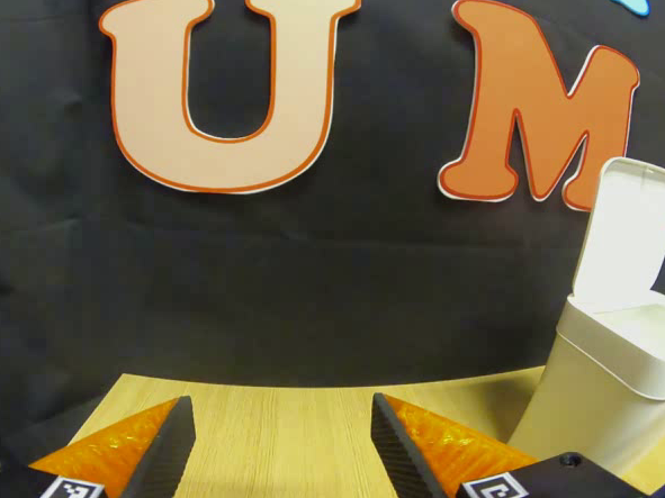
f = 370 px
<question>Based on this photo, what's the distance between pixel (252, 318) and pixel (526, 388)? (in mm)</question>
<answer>580 mm</answer>
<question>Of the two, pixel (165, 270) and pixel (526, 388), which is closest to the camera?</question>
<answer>Pixel (165, 270)</answer>
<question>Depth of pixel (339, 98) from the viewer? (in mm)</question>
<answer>405 mm</answer>
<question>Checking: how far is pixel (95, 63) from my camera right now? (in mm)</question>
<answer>374 mm</answer>
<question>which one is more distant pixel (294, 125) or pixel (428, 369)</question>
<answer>Pixel (428, 369)</answer>
